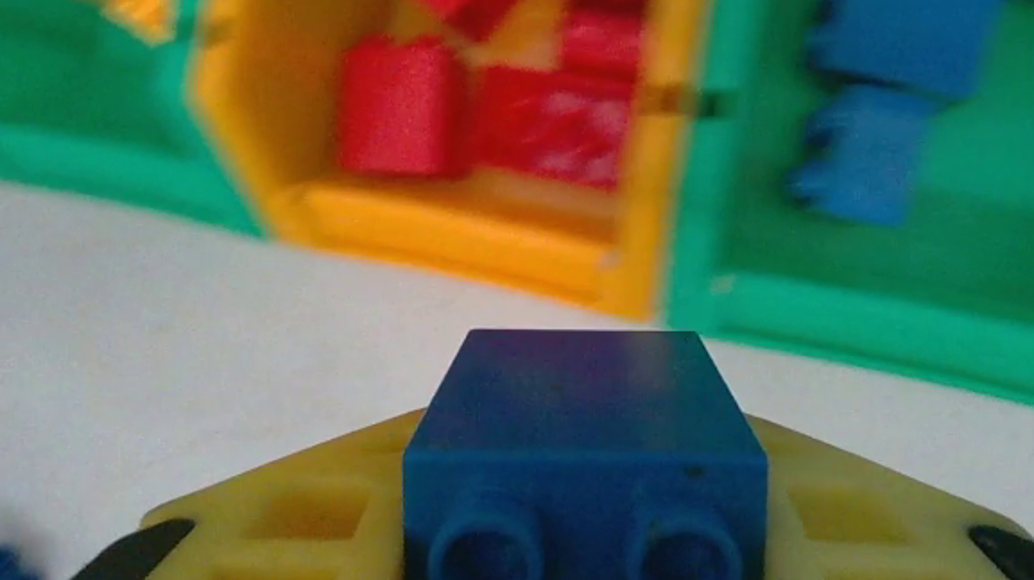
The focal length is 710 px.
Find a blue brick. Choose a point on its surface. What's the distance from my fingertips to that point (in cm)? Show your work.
Where the fingertips would meet: pixel (580, 446), depth: about 9.4 cm
Blue brick: pixel (866, 136), depth: about 16.8 cm
Forward = object depth - fingertip depth = 16.8 - 9.4 = 7.4 cm
Right of the fingertips: about 6.9 cm
Down from the fingertips: about -4.8 cm
Distance = sqrt(forward^2 + right^2 + down^2) = sqrt(7.4^2 + 6.9^2 + (-4.8)^2) = 11.2 cm
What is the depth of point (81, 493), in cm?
27.0
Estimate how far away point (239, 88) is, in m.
0.177
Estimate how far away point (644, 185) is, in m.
0.154
